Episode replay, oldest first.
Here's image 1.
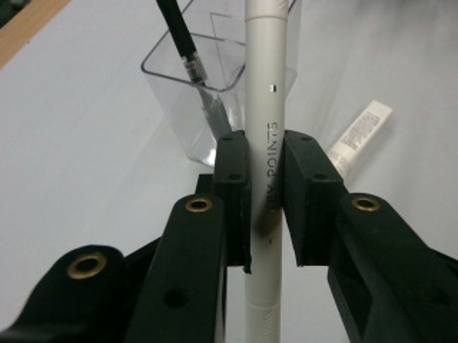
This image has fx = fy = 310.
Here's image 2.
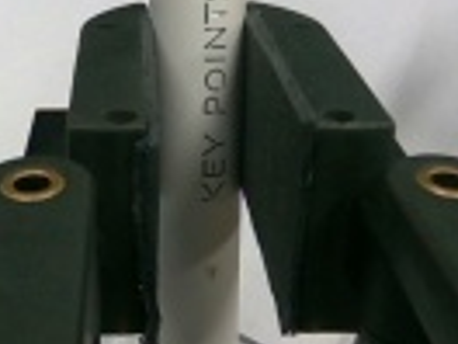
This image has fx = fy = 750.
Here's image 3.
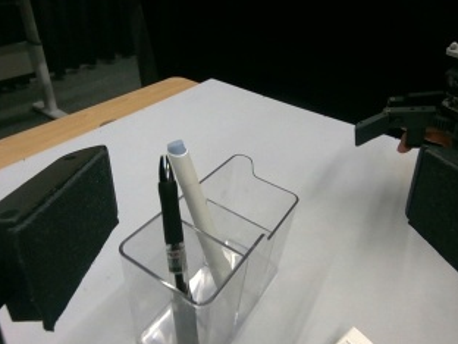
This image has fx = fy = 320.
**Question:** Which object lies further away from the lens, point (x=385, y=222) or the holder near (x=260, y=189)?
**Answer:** Point (x=385, y=222)

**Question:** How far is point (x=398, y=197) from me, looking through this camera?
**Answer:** 403 mm

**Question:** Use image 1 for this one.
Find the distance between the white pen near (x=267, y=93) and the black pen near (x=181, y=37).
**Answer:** 123 mm

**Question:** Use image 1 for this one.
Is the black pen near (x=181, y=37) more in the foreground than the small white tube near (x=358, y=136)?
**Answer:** Yes

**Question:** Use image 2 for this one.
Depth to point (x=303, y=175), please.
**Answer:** 82 mm

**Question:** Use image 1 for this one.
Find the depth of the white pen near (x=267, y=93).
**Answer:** 92 mm

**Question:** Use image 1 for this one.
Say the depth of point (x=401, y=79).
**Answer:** 278 mm

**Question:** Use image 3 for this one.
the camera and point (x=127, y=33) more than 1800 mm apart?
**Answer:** Yes

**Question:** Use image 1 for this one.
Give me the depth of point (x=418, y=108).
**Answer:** 260 mm

